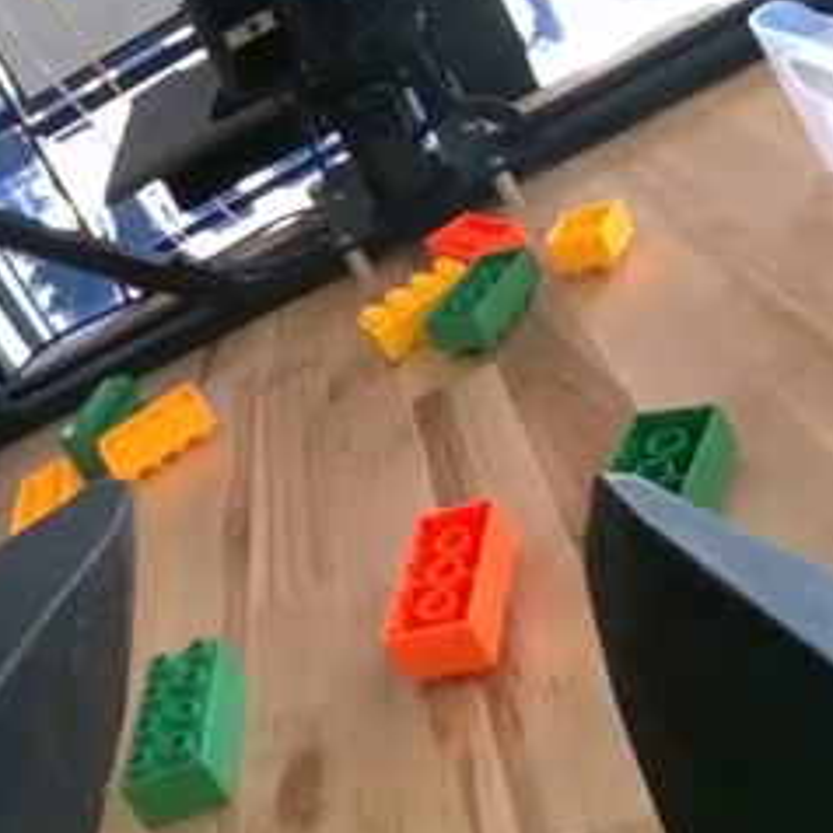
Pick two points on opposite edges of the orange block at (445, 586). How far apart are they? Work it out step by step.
Physical size ~ 3.6 cm
Endpoints: (401, 579), (508, 598)
Size in pixels = sqrt((508 - 401)**2 + (598 - 579)**2) = 109 px
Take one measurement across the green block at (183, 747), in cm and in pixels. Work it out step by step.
Physical size ~ 6.4 cm
Endpoints: (176, 819), (195, 642)
Size in pixels = sqrt((195 - 176)**2 + (819 - 642)**2) = 178 px
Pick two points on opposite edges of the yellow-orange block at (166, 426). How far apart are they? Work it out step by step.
Physical size ~ 6.5 cm
Endpoints: (107, 464), (205, 403)
Size in pixels = sqrt((205 - 107)**2 + (464 - 403)**2) = 115 px
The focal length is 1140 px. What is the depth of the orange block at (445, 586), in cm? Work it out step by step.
Distance from the camera = focal length * physical size / size in pixels = 1140 * 3.6 / 109 = 37.7 cm
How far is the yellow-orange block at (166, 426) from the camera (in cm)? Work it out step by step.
Distance from the camera = focal length * physical size / size in pixels = 1140 * 6.5 / 115 = 64.4 cm
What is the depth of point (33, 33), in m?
3.360
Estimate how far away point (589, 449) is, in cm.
44.3
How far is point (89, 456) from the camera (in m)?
0.671
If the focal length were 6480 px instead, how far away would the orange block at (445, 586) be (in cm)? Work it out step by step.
Distance from the camera = focal length * physical size / size in pixels = 6480 * 3.6 / 109 = 214.0 cm
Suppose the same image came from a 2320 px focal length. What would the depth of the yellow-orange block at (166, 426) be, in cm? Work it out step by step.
Distance from the camera = focal length * physical size / size in pixels = 2320 * 6.5 / 115 = 131.1 cm
